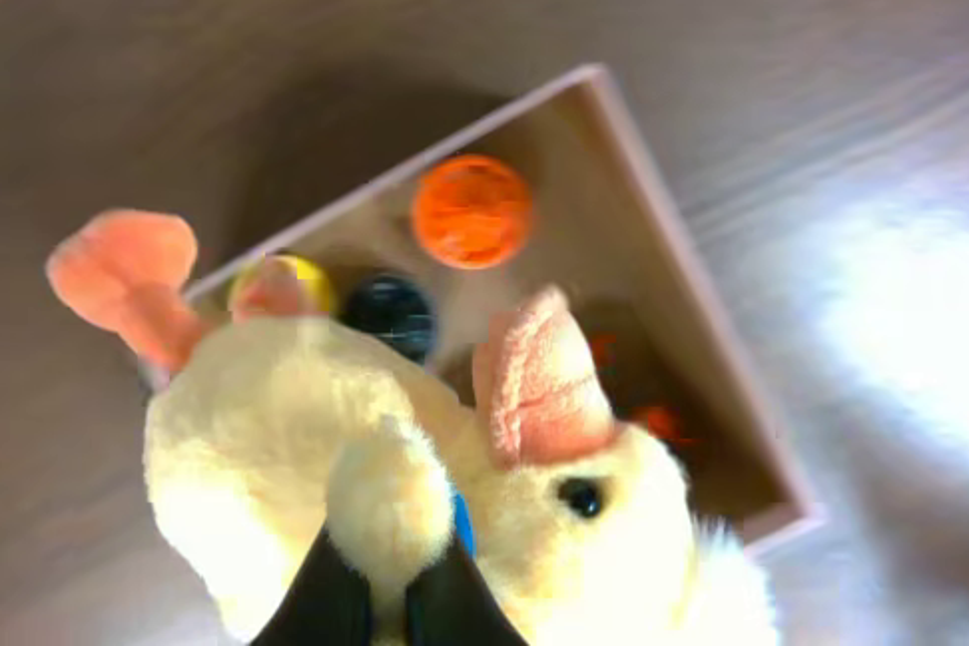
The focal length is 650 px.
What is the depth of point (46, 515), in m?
0.352
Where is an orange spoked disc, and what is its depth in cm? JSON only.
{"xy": [475, 206], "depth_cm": 29.7}
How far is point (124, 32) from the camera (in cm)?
31.2
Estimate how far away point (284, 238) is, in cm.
31.8
